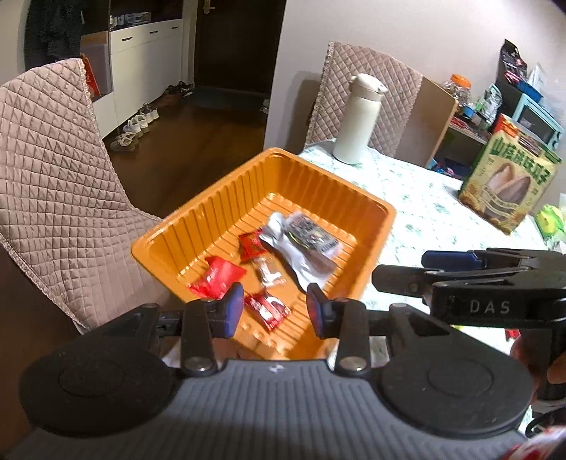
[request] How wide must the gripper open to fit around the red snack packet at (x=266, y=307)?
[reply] 30 millimeters.
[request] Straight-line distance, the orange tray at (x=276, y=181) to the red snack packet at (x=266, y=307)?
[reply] 210 millimeters.
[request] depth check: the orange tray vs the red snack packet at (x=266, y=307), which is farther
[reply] The orange tray.
